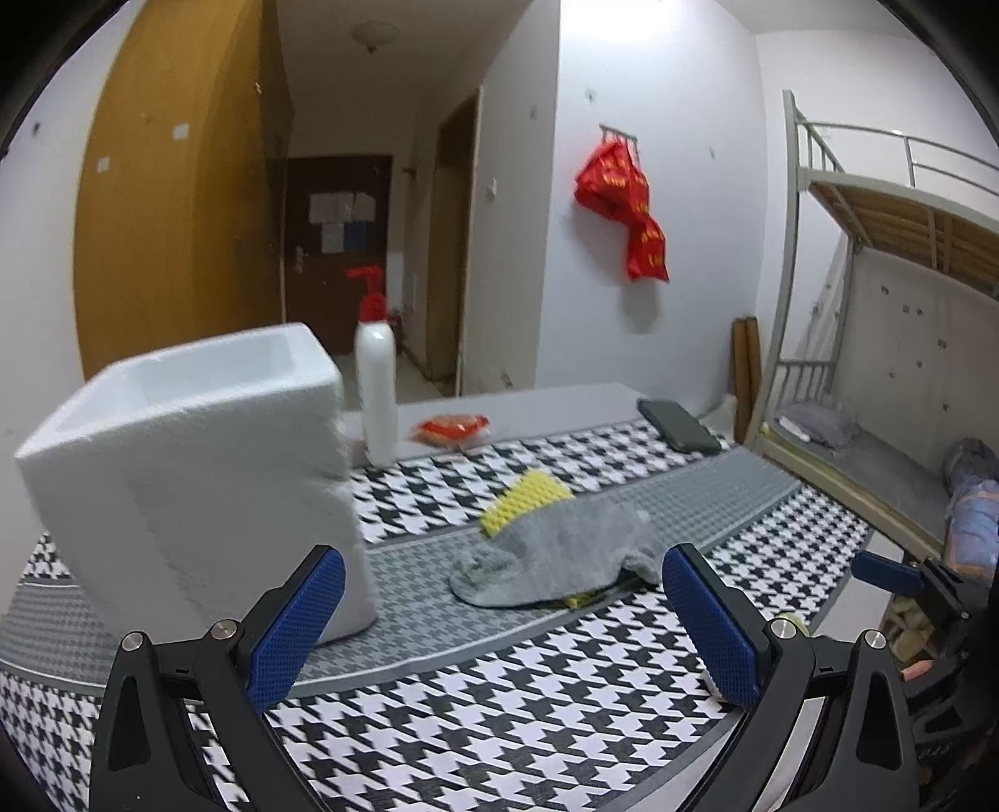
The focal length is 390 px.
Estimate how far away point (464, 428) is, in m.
0.427
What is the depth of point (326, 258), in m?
3.086
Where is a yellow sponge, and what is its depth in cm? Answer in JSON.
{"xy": [523, 501], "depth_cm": 30.0}
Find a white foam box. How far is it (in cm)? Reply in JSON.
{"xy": [188, 488], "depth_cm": 11.8}
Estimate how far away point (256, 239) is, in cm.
179.2
